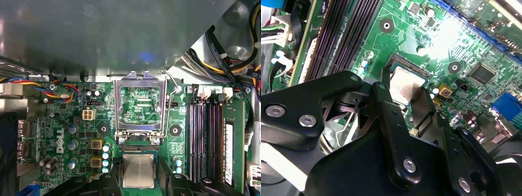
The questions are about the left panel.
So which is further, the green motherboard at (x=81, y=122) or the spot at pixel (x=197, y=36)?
The green motherboard at (x=81, y=122).

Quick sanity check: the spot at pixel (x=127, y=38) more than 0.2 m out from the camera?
No.

